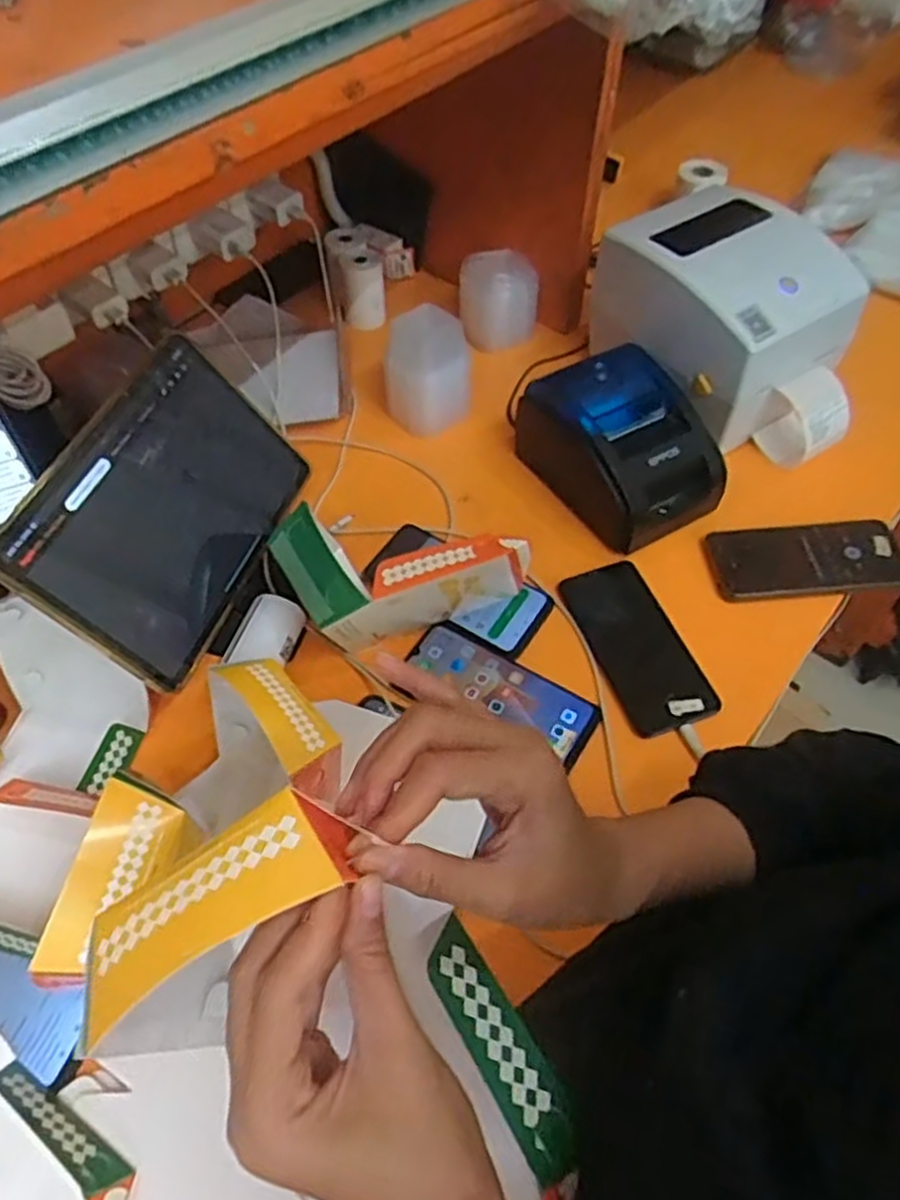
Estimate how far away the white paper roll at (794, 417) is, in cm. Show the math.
Edge pixels: (752, 442), (844, 388)
True span across the view ≈ 10.8 cm
Span in pixels = √((844 − 752)² + (442 − 388)²) = 107 px
Focal length ≈ 760 px
Distance from the camera = focal length × true span ÷ span in pixels = 760 × 10.8 ÷ 107 = 76.7 cm
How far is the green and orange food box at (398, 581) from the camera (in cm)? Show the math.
Edge pixels: (268, 542), (523, 586)
True span across the view ≈ 21.2 cm
Span in pixels = √((523 − 268)² + (586 − 542)²) = 259 px
Distance from the camera = focal length × true span ÷ span in pixels = 760 × 21.2 ÷ 259 = 62.2 cm
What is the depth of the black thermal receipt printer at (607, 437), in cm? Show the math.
Edge pixels: (548, 374), (695, 520)
True span across the view ≈ 19.9 cm
Span in pixels = √((695 − 548)² + (520 − 374)²) = 207 px
Distance from the camera = focal length × true span ÷ span in pixels = 760 × 19.9 ÷ 207 = 73.1 cm
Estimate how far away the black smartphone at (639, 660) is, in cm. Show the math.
Edge pixels: (596, 568), (682, 725)
True span across the view ≈ 15.4 cm
Span in pixels = √((682 − 596)² + (725 − 568)²) = 179 px
Distance from the camera = focal length × true span ÷ span in pixels = 760 × 15.4 ÷ 179 = 65.4 cm
